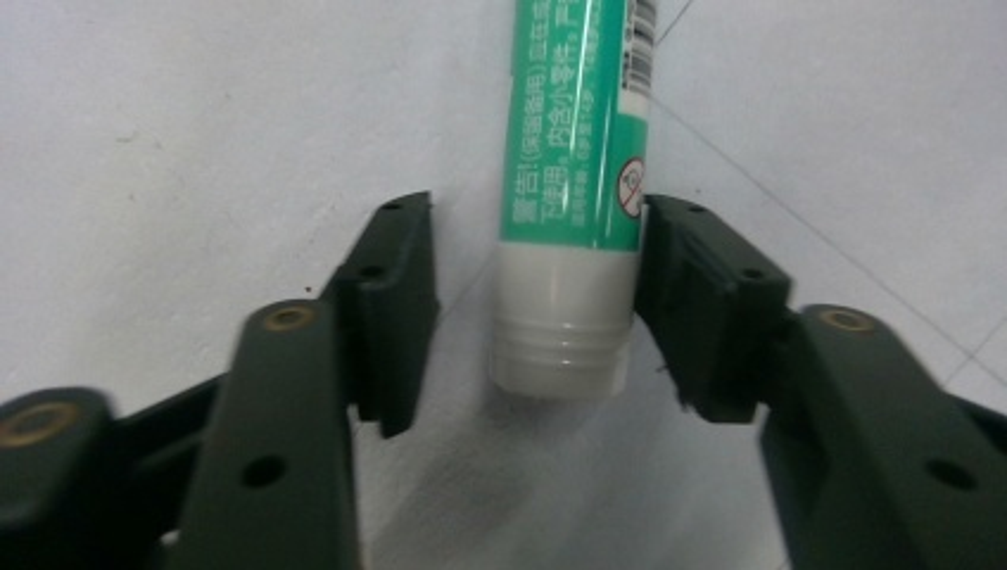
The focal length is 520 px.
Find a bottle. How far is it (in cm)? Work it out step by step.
Location: (568, 248)
Edges: (504, 192), (641, 202)
Span in pixels = √((641 − 504)² + (202 − 192)²) = 137 px
Actual span ≈ 2.3 cm
Distance from the camera = focal length × actual span ÷ span in pixels = 520 × 2.3 ÷ 137 = 8.7 cm
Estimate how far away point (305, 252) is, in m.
0.11
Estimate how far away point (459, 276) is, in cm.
10.6
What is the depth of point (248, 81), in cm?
10.3
